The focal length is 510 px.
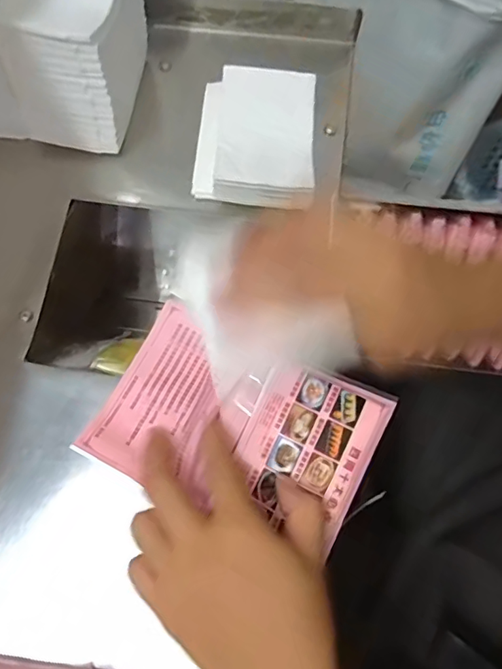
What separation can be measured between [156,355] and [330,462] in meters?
0.129

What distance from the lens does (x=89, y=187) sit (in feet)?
1.213

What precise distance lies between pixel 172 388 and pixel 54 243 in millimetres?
138

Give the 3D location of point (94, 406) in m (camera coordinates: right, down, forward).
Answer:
(-0.101, 0.047, 0.321)

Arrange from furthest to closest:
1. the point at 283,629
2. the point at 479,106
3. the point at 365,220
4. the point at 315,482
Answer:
the point at 479,106 > the point at 365,220 > the point at 315,482 > the point at 283,629

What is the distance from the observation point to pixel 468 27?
2.291 ft

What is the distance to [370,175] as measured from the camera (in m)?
0.918

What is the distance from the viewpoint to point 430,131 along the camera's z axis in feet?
2.807

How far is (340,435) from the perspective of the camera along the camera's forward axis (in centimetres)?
30.2

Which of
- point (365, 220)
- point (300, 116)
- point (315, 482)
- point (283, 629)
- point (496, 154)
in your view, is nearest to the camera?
point (283, 629)

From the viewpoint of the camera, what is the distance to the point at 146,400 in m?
0.324

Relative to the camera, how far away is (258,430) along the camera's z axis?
0.306 meters

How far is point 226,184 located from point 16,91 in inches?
6.02

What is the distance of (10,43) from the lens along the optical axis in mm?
306

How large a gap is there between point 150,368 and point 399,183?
731 mm

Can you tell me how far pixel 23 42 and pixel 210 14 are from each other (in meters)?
0.173

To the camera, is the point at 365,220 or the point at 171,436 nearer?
the point at 171,436

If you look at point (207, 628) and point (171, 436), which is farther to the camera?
point (171, 436)

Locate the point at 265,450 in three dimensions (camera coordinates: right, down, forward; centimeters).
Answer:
(0.8, 6.9, 30.2)

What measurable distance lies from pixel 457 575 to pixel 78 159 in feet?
1.339

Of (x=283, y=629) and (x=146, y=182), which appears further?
(x=146, y=182)

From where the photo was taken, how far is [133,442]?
308 millimetres

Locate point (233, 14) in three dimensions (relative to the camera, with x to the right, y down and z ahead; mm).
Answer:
(-15, -254, 415)
